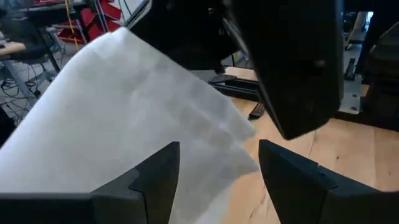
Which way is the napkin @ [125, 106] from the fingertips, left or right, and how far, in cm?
5.1 centimetres left
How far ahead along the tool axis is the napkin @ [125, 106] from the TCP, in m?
0.006 metres
